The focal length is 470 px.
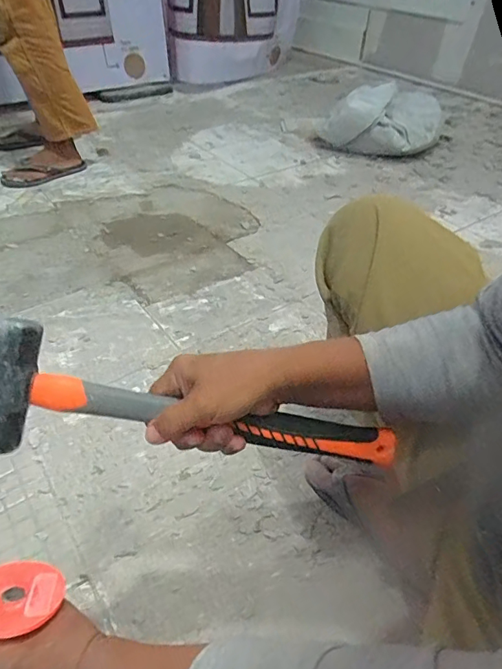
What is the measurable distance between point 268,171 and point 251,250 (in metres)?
0.56

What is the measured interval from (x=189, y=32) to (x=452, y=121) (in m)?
1.38

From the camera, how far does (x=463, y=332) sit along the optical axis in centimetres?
40.0

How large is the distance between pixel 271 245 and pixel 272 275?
0.459ft

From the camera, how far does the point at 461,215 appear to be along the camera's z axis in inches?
55.62

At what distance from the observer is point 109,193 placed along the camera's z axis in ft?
4.80

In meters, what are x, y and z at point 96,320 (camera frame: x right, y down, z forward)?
(-0.326, -0.029, 0.987)

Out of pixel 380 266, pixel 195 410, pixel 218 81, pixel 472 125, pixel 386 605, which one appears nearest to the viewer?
pixel 195 410

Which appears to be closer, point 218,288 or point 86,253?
point 218,288

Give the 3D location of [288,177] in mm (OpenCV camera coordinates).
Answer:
(129, -543, 1623)

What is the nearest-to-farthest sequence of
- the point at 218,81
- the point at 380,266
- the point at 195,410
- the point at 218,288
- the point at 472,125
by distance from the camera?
1. the point at 195,410
2. the point at 380,266
3. the point at 218,288
4. the point at 472,125
5. the point at 218,81

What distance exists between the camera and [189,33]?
2404 mm

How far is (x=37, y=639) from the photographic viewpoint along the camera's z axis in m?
0.38

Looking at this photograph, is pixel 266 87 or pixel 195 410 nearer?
pixel 195 410

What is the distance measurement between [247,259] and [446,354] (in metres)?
0.85

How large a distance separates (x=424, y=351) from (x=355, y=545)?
0.36 m

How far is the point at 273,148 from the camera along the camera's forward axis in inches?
72.85

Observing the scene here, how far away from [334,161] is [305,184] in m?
0.20

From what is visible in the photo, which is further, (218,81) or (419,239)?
(218,81)

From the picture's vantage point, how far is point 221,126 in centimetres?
203.7

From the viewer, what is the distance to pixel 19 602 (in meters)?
0.39

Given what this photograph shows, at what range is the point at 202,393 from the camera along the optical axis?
37.6cm

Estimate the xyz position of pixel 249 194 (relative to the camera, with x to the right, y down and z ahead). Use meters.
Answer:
(-0.005, -0.449, 1.505)
